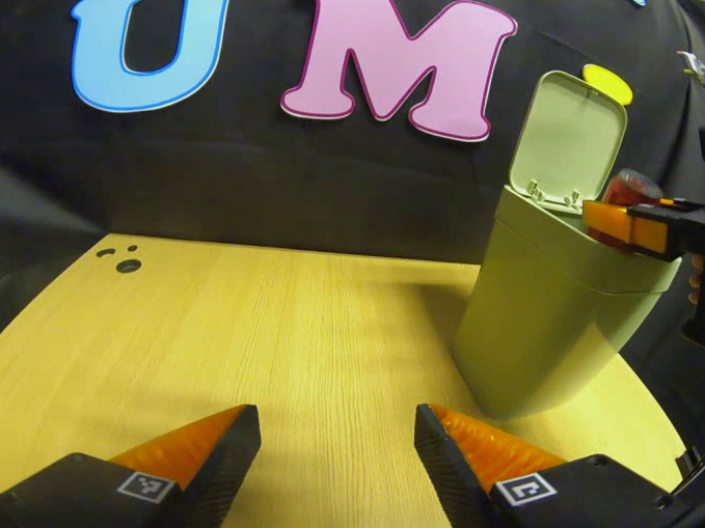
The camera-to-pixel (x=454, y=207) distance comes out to 63.3cm.
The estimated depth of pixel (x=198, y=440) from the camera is 10.4cm.
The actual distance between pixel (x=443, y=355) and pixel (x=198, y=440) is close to 44.9cm.
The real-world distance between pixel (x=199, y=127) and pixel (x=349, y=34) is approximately 30.4cm.
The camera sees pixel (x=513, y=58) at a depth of 42.5cm.
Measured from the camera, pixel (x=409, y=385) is 43.0cm away.
